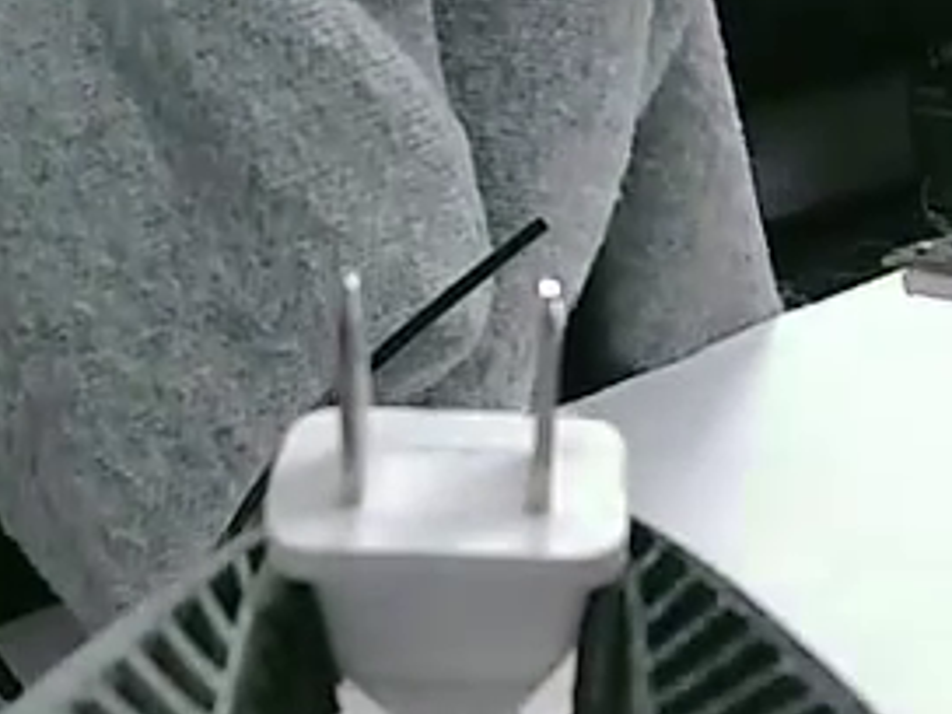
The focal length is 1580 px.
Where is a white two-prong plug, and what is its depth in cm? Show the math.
Location: (453, 533)
Opposite edges: (270, 490), (581, 607)
Apparent size = sqrt((581 - 270)**2 + (607 - 490)**2) = 332 px
Physical size ~ 2.5 cm
Depth = focal length * physical size / apparent size = 1580 * 2.5 / 332 = 11.9 cm
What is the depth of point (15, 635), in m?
0.487
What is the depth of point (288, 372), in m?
0.371
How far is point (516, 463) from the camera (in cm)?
12.0
